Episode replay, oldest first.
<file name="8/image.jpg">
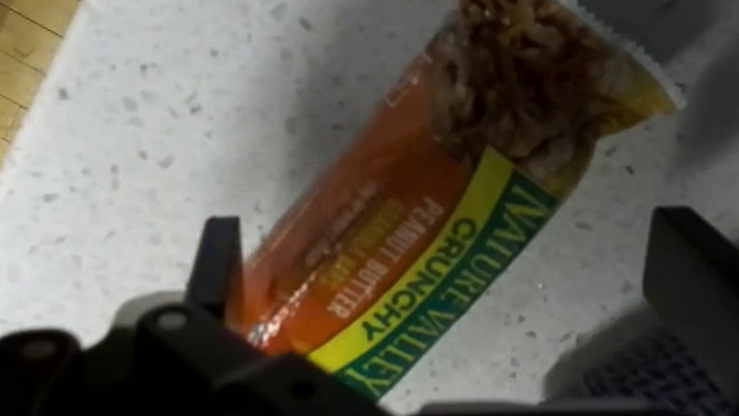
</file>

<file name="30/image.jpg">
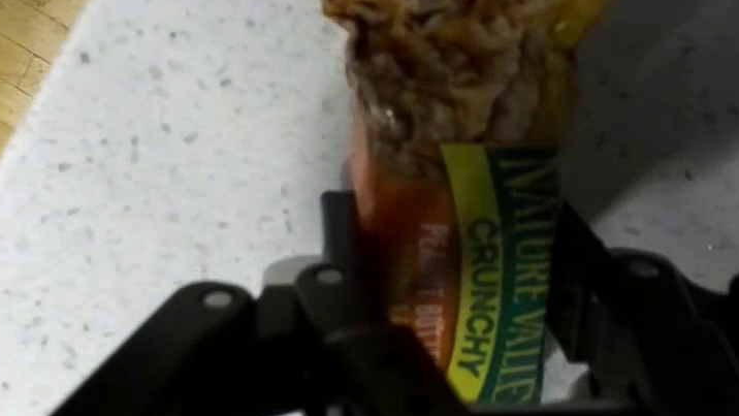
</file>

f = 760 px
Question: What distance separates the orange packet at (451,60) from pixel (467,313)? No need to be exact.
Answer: 5 centimeters

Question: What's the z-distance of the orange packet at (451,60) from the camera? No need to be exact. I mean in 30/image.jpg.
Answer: 13 centimeters

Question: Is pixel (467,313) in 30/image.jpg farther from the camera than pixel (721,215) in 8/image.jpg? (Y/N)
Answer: N

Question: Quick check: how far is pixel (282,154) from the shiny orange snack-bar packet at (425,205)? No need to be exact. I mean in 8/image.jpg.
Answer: 4 centimeters

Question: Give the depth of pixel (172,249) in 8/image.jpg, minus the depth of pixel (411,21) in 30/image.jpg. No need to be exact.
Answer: 6 centimeters

